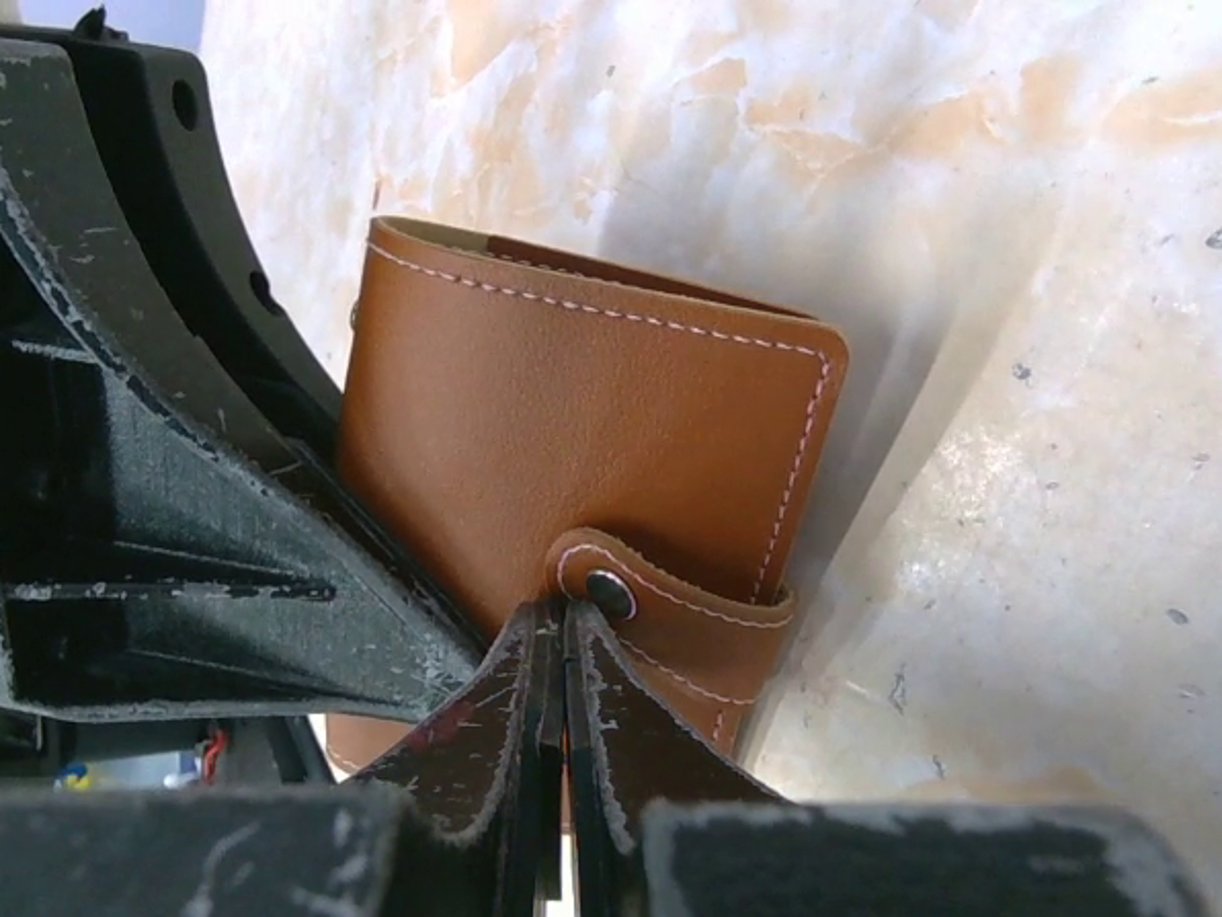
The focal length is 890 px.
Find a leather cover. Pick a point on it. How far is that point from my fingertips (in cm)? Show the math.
Where the fingertips would meet: pixel (565, 621), depth ≈ 14.9 cm
Leather cover: pixel (585, 409), depth ≈ 12.8 cm
Ahead = object depth - fingertip depth = 12.8 - 14.9 = -2.1 cm
Right of the fingertips ≈ 0.3 cm
Down from the fingertips ≈ -3.3 cm
Distance = sqrt(ahead^2 + right^2 + down^2) = sqrt((-2.1)^2 + 0.3^2 + (-3.3)^2) = 3.9 cm
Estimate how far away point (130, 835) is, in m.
0.033
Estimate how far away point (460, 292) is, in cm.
12.7
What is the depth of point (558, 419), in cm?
13.0
